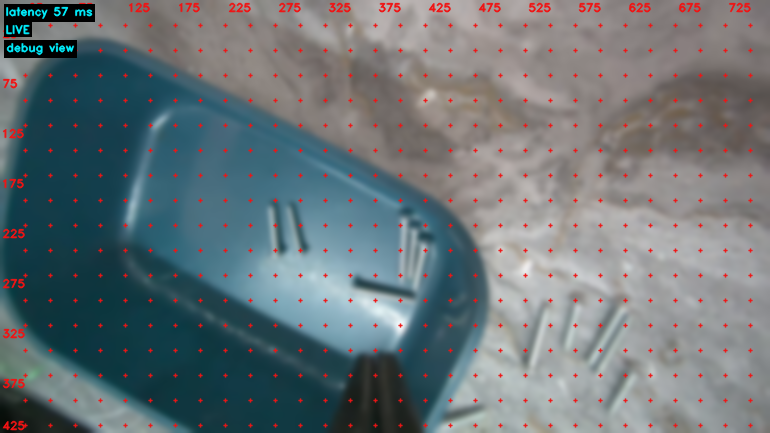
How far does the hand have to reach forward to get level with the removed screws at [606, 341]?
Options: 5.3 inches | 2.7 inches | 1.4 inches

2.7 inches

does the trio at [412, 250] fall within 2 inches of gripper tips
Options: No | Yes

No

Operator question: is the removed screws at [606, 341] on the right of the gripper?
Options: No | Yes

Yes

